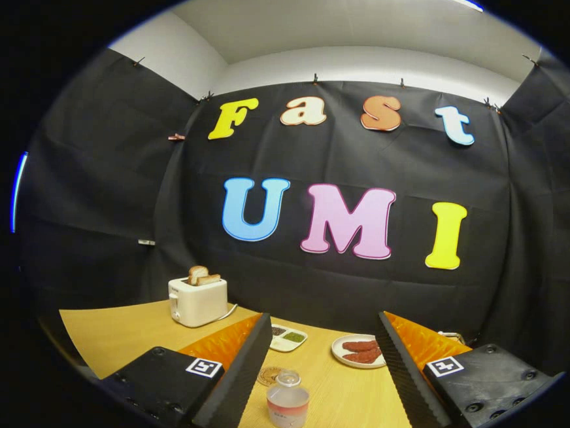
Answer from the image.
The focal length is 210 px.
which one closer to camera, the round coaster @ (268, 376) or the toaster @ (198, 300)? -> The round coaster.
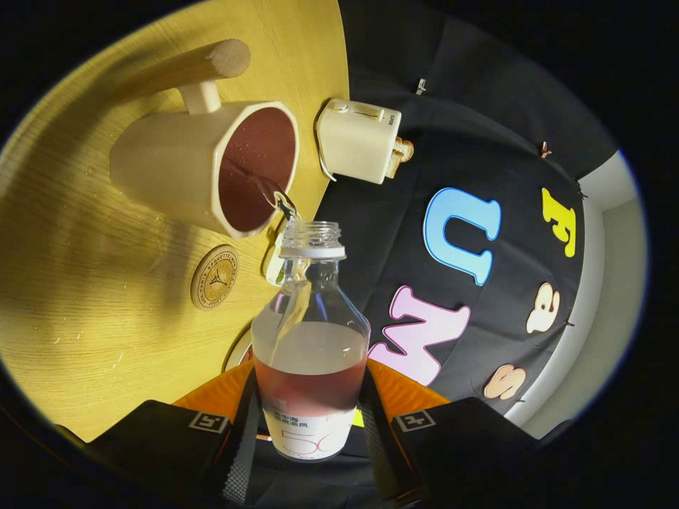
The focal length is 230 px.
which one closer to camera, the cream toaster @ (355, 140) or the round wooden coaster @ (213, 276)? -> The round wooden coaster.
